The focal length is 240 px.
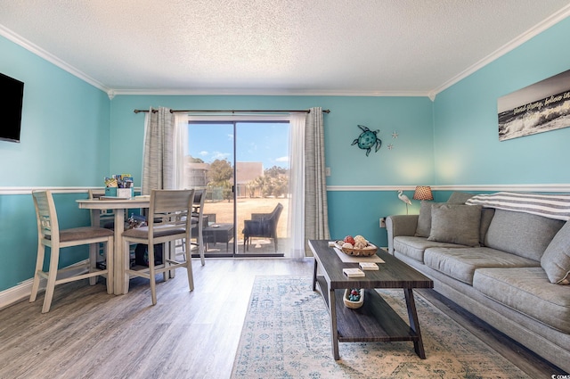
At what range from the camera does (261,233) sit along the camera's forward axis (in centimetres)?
364

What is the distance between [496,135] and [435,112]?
1.12 m

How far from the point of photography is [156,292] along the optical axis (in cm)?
231

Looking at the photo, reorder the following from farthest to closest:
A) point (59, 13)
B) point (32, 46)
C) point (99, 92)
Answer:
point (99, 92), point (32, 46), point (59, 13)

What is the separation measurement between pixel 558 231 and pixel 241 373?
2.24m

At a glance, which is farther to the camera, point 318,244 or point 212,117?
point 212,117

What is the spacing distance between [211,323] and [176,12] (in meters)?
2.43

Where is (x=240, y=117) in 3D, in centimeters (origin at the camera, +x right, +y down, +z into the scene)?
(-64, -105, 356)

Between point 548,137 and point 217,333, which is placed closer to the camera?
point 217,333

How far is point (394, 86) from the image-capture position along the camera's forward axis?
3408 millimetres

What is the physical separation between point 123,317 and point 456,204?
10.5 feet

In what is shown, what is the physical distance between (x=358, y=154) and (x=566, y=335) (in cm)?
271

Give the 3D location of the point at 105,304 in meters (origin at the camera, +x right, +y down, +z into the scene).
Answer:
(-1.53, 0.98, 2.08)

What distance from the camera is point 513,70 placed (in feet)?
7.91

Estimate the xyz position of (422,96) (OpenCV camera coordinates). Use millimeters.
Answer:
(2048, -1379, 3627)

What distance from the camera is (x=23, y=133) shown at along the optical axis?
2.30m

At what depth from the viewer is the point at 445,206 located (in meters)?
2.49

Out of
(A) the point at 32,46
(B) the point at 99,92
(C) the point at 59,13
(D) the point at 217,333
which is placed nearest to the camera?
(D) the point at 217,333

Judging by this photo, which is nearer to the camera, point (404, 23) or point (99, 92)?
point (404, 23)

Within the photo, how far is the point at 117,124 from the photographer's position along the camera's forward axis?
3.47m

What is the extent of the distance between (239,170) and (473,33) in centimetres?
301

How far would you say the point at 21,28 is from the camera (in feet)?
7.02

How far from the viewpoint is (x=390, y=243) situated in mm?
2994
